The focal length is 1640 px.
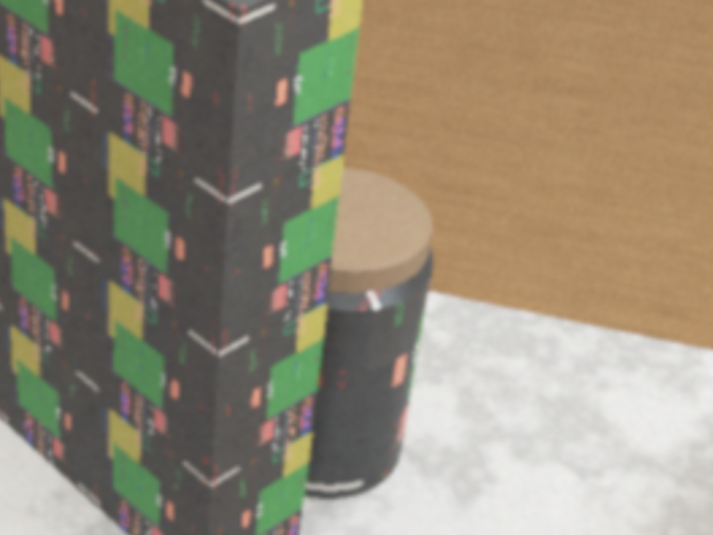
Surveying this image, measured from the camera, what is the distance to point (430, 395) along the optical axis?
31.48 inches

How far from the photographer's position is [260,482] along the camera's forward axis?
0.664 m

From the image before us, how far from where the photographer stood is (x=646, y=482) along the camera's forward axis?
0.769 m

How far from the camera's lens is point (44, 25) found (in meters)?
0.590

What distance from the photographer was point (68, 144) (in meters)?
0.611

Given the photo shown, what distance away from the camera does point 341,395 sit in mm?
692

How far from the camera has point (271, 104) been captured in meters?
0.543

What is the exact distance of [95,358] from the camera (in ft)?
2.175
